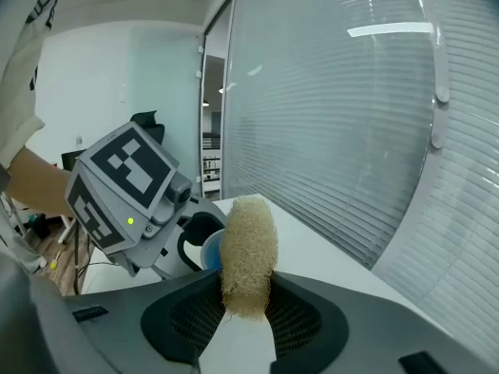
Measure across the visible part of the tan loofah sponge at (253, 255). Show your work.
Actual size ≈ 4.0 cm
Endpoints: (220, 255), (278, 255)
Size in pixels = 278 − 220 = 58 px
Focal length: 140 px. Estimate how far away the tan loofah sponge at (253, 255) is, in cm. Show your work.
Depth = focal length × actual size ÷ size in pixels = 140 × 4.0 ÷ 58 = 9.7 cm
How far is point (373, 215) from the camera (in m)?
0.295
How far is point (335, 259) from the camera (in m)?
0.304
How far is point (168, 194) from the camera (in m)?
0.118
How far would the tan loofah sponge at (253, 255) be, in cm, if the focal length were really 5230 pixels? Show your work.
Depth = focal length × actual size ÷ size in pixels = 5230 × 4.0 ÷ 58 = 360.7 cm
